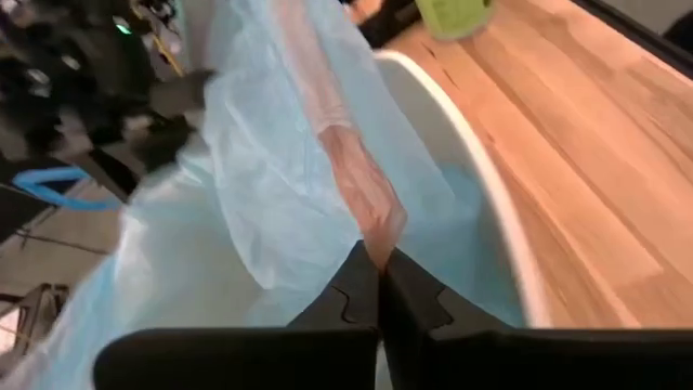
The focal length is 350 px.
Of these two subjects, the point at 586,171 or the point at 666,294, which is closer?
the point at 666,294

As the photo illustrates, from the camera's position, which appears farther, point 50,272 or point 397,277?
point 50,272

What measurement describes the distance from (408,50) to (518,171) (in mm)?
301

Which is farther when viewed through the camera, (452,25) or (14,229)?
(14,229)

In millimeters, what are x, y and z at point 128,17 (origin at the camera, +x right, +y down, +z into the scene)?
(-138, -112, 216)

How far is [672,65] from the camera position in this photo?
1.226ft

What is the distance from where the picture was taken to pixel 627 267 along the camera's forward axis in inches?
12.68

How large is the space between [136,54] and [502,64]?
449 mm

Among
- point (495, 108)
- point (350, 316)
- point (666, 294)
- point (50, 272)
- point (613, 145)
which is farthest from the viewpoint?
point (50, 272)

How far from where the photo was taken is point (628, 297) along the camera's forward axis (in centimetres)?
31.3

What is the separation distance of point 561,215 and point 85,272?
293.5cm

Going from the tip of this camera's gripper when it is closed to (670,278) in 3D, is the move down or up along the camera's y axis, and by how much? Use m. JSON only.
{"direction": "down", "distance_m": 0.051}

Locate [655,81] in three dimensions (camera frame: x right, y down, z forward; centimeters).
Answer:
(33.2, -12.6, 37.6)

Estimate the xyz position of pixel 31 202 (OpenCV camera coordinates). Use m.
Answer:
(-2.637, 0.029, 2.880)

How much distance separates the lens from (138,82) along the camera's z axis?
217 mm

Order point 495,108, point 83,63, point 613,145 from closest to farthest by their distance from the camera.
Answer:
point 83,63, point 613,145, point 495,108

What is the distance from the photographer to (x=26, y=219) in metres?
2.944

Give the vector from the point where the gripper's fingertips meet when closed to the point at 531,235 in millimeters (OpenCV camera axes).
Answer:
(186, 21, 266)

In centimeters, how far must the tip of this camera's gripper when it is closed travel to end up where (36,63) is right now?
21.6

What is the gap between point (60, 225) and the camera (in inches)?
116.28

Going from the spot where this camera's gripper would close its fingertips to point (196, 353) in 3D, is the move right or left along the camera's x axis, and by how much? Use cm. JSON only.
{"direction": "left", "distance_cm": 2.5}

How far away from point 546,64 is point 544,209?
20.4 cm

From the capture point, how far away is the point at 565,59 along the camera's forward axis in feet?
1.445

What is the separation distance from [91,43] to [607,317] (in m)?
0.445

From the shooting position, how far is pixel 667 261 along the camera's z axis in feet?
1.016

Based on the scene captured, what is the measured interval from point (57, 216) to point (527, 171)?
3.838 metres

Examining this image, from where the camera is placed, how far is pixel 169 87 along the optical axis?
191 mm
